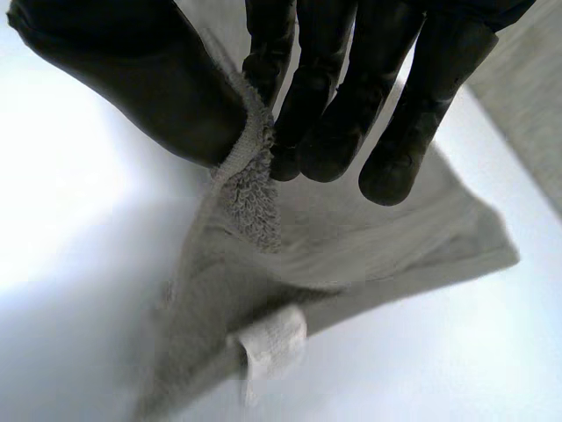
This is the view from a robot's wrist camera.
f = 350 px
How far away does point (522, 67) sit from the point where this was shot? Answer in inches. Point (522, 67) sits about 22 inches away.
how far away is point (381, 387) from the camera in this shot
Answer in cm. It's 22 centimeters away.
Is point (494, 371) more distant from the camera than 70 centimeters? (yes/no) no
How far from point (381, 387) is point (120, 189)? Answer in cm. Looks like 20 centimeters.
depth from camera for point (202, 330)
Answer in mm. The camera is 192 millimeters from point (202, 330).
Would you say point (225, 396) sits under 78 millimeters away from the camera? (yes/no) no
